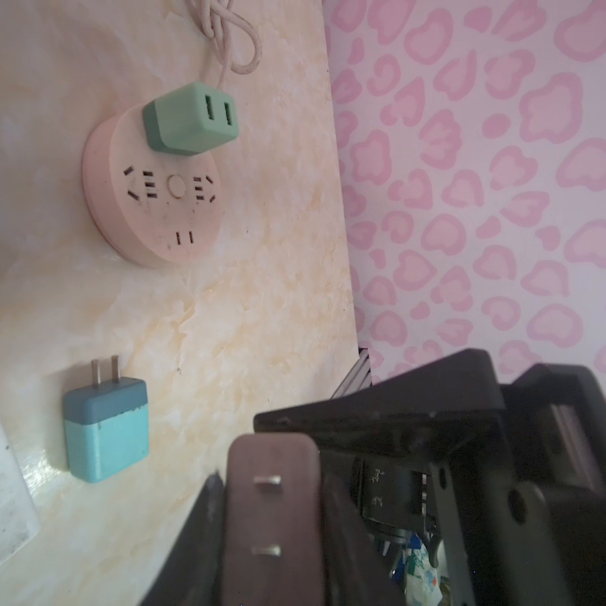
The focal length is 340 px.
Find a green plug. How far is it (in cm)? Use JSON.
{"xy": [191, 118], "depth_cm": 19.5}
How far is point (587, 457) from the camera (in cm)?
9.2
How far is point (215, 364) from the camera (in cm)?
30.8
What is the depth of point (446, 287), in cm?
62.4
